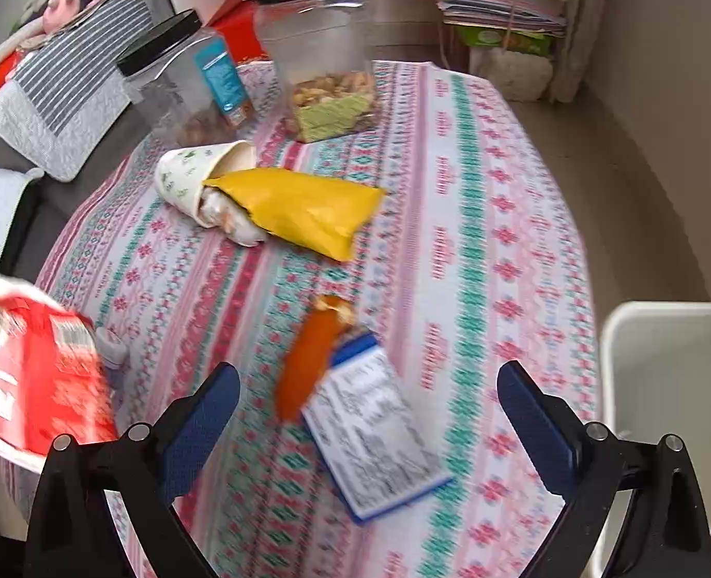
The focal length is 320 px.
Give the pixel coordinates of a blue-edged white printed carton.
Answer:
[375,436]

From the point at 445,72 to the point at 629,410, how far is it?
0.480 metres

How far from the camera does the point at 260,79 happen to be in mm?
352

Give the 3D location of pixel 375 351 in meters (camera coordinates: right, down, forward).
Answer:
(0.011, 0.034, 0.171)

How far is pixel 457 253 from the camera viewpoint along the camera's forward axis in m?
0.211

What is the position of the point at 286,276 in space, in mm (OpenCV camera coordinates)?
(-49, -9, 225)

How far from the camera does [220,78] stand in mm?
239

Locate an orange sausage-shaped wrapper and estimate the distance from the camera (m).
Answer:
(308, 358), 0.158 m

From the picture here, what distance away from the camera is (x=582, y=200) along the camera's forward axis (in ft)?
1.727

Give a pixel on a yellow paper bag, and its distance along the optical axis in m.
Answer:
[303, 208], 0.216 m

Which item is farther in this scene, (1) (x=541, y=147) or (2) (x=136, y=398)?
(1) (x=541, y=147)

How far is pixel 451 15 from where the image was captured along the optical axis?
51.0 cm

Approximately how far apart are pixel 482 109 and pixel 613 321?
0.805 ft

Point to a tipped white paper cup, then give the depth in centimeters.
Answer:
(189, 177), 22.5 centimeters

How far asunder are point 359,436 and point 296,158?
0.787 ft

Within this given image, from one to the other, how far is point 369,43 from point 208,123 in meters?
0.176

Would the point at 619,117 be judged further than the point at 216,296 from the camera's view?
Yes

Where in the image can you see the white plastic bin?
(675, 384)

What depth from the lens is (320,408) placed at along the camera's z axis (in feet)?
0.529

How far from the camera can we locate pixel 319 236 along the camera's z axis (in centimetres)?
21.2

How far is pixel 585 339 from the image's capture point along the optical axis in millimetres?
172

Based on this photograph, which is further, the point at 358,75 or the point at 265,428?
the point at 358,75
